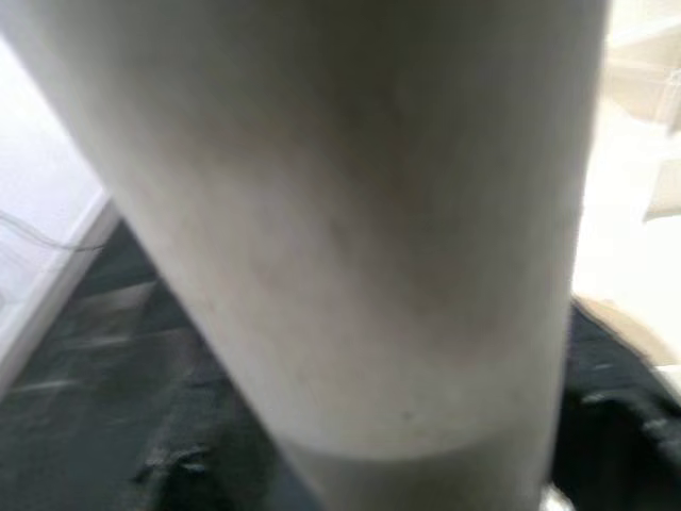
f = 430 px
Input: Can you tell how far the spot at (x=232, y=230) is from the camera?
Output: 4.4 centimetres
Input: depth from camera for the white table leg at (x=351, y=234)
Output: 4.3 centimetres
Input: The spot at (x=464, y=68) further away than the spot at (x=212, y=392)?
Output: no
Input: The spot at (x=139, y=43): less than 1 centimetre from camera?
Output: no
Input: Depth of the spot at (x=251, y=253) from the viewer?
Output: 4.5 centimetres
